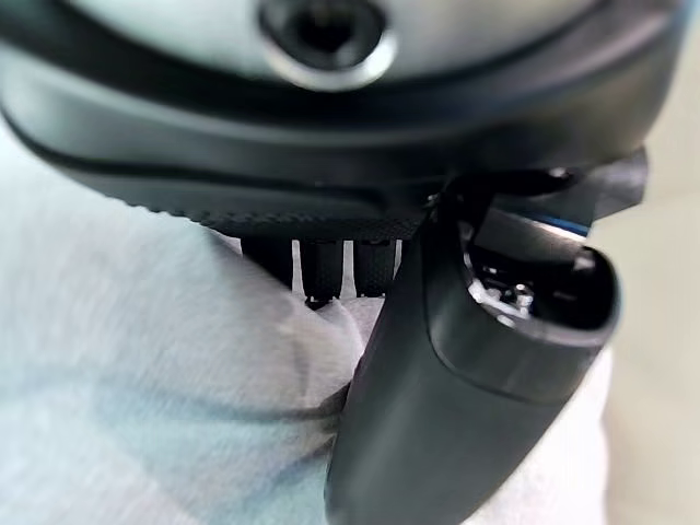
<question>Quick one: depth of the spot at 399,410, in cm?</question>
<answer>Approx. 8.0 cm.</answer>
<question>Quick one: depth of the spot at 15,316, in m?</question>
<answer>Approx. 0.112 m.</answer>
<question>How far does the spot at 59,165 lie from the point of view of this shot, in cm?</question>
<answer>Approx. 5.7 cm.</answer>
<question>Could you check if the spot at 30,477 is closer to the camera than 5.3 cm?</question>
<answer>No.</answer>
